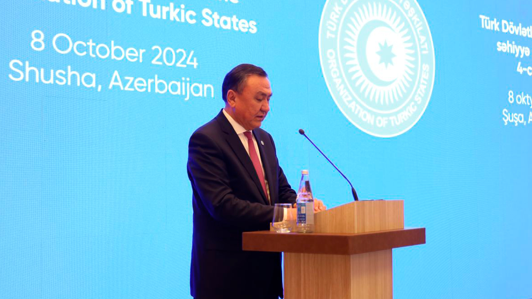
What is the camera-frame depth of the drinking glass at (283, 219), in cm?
231.6
